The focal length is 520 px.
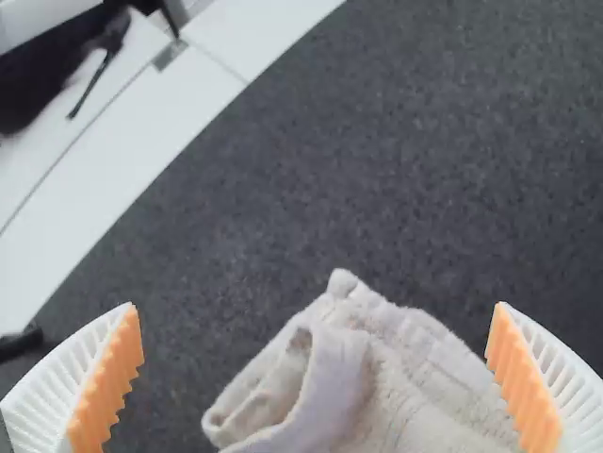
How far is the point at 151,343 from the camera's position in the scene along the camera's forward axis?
345 millimetres

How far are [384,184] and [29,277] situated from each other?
0.402 m

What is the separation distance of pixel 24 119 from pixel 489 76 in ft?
2.593

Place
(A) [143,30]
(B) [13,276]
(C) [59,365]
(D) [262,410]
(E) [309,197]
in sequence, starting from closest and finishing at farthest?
1. (C) [59,365]
2. (D) [262,410]
3. (E) [309,197]
4. (B) [13,276]
5. (A) [143,30]

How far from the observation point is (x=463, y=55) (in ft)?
1.108

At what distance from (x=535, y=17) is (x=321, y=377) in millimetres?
298

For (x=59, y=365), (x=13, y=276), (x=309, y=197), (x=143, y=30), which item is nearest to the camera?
(x=59, y=365)

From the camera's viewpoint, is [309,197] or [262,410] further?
[309,197]

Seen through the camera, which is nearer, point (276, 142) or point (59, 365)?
point (59, 365)

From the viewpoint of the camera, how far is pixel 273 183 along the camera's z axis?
1.199 feet

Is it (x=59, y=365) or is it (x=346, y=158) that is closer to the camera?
(x=59, y=365)

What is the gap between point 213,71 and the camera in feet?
1.754

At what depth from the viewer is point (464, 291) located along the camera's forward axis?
0.258 metres

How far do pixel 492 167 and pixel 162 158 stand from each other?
0.316m

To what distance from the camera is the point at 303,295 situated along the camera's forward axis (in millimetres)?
304

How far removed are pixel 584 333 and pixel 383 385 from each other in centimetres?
10.2

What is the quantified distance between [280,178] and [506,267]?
17.6cm

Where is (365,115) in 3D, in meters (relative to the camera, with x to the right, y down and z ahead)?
(0.040, -0.086, 0.355)

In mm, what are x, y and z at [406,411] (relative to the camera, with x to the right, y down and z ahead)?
(45, 79, 223)

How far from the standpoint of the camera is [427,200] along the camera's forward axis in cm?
29.5

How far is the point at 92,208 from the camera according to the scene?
49.5 centimetres

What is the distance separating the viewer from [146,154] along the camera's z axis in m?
0.499

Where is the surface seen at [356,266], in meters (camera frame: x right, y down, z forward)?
(0.027, 0.016, 0.297)
